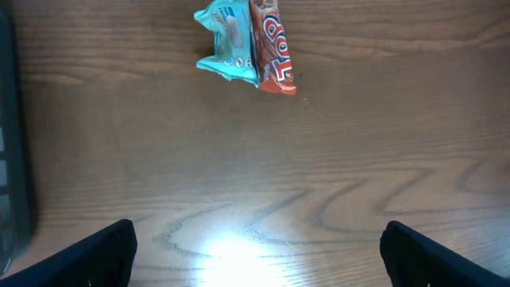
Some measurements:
Along its own axes, the gripper should go toward the teal packet located at column 224, row 18 by 4.0 cm to the left and 7.1 cm up.
The teal packet located at column 224, row 18 lies ahead of the gripper tips, along the gripper axis, by 28.1 cm.
